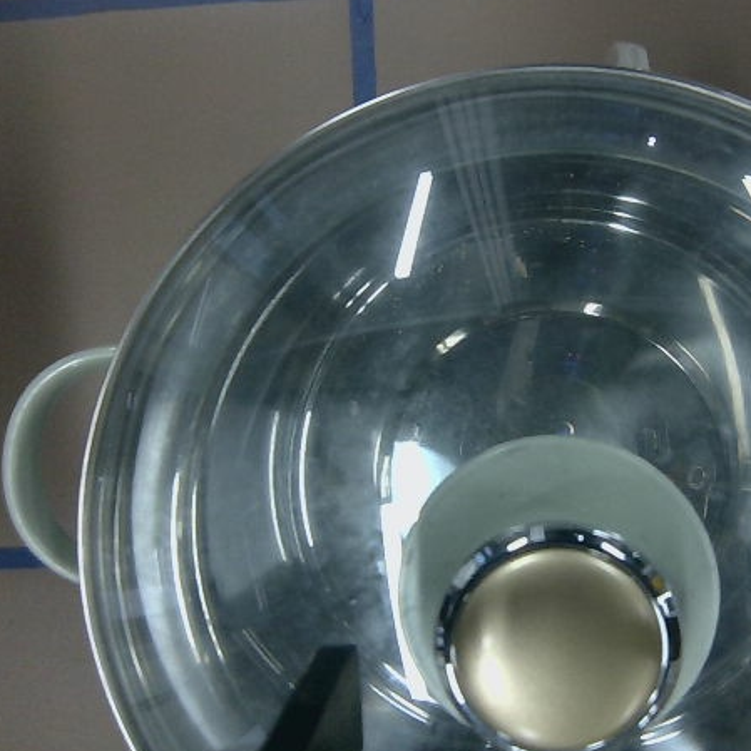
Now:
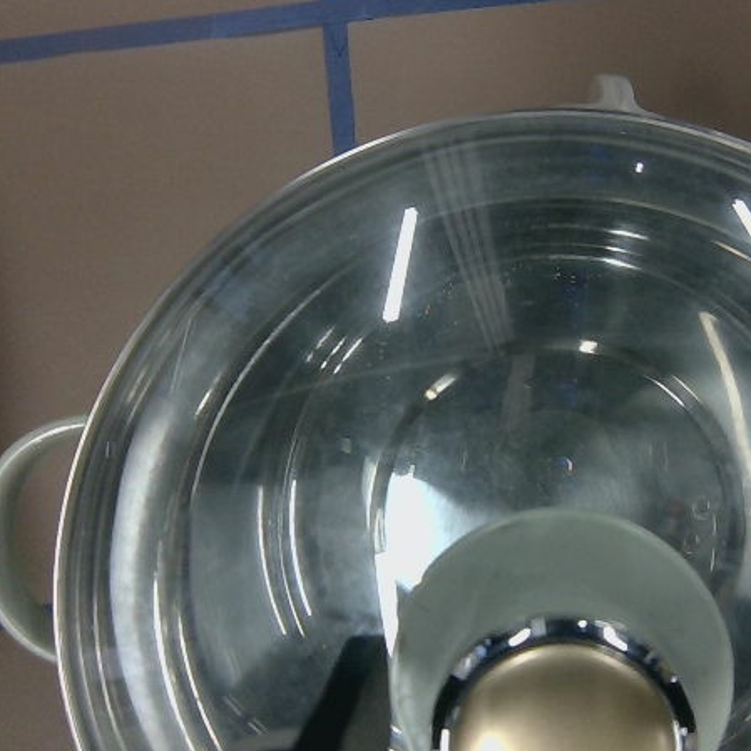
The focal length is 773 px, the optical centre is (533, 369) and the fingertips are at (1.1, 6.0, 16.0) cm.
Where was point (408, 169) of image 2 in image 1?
[424, 121]
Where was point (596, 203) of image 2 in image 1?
[607, 159]
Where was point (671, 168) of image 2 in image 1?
[681, 126]
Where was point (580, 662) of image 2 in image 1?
[578, 567]
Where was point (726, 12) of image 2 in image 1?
out of view
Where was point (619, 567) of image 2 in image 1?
[622, 490]
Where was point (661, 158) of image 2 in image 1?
[672, 116]
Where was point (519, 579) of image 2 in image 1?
[520, 496]
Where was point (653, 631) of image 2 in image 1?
[646, 551]
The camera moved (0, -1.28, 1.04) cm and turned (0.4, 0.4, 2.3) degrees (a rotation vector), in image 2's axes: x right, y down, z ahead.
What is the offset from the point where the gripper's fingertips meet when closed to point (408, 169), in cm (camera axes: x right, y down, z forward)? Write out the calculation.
Same point in image 1: (424, 121)
Lens distortion: small
Corrected for the turn = (424, 121) rotated by (-0.4, -0.4, -2.3) degrees = (409, 131)
Disparity in y = 131 - 169 = -38 px
Pixels from centre = 131 - 369 = -238 px
Depth = (focal length * move down - pixels from centre * move ahead) / disparity = (773 * (-1.28) - (-238) * 1.04) / (-38) = (-989.44 - (-247.52)) / (-38) = -741.92 / (-38) = 19.5 cm
Right of the camera = (x - centre x) * depth / focal length = (408 - 533) * 19.5 / 773 = -3.2 cm
Down from the camera = (y - centre y) * depth / focal length = (169 - 369) * 19.5 / 773 = -5.0 cm
From the fingertips = (right, down, depth) - fingertips = (-3.2, -5.0, 19.5) - (1.1, 6.0, 16.0) = (-4.3, -11.0, 3.5) cm
Would the fingertips close on that exact spot? no
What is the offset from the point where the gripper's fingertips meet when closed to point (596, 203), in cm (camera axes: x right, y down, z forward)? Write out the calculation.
Same point in image 1: (607, 159)
Lens distortion: small
Corrected for the turn = (607, 159) rotated by (-0.4, -0.4, -2.3) degrees = (593, 162)
Disparity in y = 162 - 203 = -41 px
Pixels from centre = 162 - 369 = -207 px
Depth = (focal length * move down - pixels from centre * move ahead) / disparity = (773 * (-1.28) - (-207) * 1.04) / (-41) = (-989.44 - (-215.28)) / (-41) = -774.16 / (-41) = 18.9 cm
Right of the camera = (x - centre x) * depth / focal length = (596 - 533) * 18.9 / 773 = 1.5 cm
Down from the camera = (y - centre y) * depth / focal length = (203 - 369) * 18.9 / 773 = -4.1 cm
From the fingertips = (right, down, depth) - fingertips = (1.5, -4.1, 18.9) - (1.1, 6.0, 16.0) = (0.4, -10.1, 2.9) cm
Would the fingertips close on that exact spot? no
